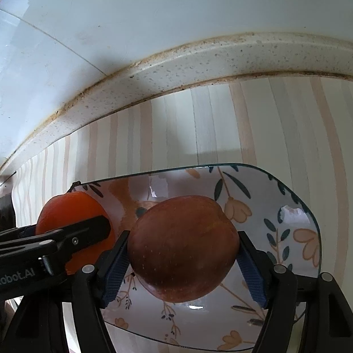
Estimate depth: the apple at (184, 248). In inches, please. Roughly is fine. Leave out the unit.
3

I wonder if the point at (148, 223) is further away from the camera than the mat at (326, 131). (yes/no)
no

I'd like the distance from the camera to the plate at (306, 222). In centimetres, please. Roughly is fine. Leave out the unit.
9

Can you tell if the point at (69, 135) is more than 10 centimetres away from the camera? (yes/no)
yes

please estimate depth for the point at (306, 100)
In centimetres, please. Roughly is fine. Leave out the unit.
12

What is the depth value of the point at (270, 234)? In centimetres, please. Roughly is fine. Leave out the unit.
11

